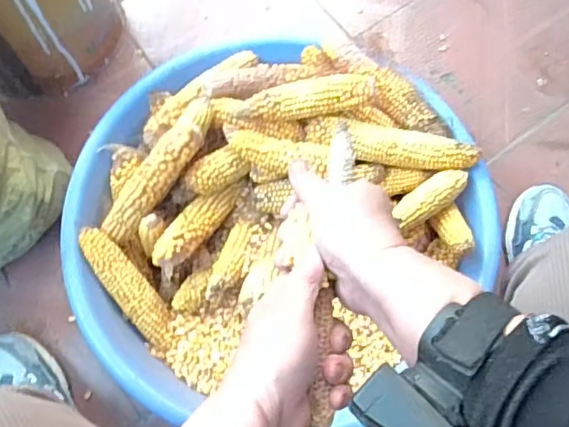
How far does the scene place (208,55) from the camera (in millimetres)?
697

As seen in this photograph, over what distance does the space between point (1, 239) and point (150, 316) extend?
21.7 cm

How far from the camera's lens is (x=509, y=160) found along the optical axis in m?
0.830

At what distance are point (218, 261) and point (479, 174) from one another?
319 mm

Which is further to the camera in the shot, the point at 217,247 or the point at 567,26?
the point at 567,26

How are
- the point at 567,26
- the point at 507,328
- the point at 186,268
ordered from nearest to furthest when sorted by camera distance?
the point at 507,328, the point at 186,268, the point at 567,26

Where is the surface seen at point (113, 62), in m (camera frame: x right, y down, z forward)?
(-0.279, -0.246, 0.887)

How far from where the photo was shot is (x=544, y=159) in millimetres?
830

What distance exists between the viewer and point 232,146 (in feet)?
2.026

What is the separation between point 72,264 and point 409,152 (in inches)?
15.59

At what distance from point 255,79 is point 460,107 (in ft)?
1.278

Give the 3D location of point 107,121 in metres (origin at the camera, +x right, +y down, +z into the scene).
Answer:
(-0.214, -0.110, 0.654)

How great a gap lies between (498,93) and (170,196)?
0.550 m

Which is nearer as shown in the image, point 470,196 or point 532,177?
point 470,196

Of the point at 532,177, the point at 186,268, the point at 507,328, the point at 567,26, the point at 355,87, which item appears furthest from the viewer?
the point at 567,26

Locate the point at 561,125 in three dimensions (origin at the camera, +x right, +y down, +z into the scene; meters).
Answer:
(0.431, -0.136, 0.844)

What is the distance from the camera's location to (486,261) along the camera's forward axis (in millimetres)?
606

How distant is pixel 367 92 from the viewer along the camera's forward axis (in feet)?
1.981

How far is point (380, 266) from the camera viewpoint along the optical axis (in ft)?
1.132

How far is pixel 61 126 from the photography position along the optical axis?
35.41 inches

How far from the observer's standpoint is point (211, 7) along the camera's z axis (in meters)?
0.915

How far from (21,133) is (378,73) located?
0.480 metres

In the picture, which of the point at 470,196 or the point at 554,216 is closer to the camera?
the point at 470,196
